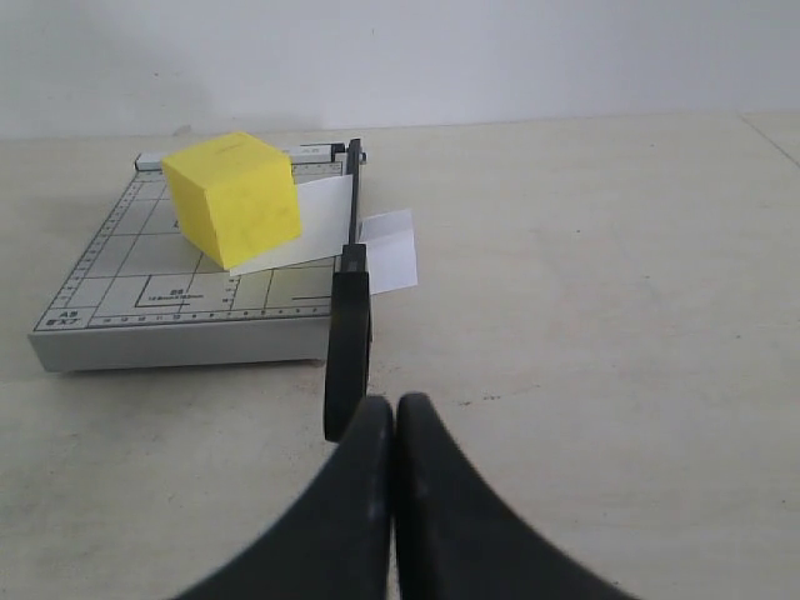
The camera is 27.0 cm above the tabletop.
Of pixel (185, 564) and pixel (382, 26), pixel (185, 564) is lower.
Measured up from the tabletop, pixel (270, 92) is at 4.4 cm.
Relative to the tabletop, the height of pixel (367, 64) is 6.9 cm.
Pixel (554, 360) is 0.0 cm above the tabletop.
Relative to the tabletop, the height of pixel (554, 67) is 5.7 cm.
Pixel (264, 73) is 6.3 cm above the tabletop.
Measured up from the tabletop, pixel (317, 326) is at 3.3 cm.
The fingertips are 17.3 cm off the tabletop.
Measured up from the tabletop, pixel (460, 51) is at 7.7 cm.
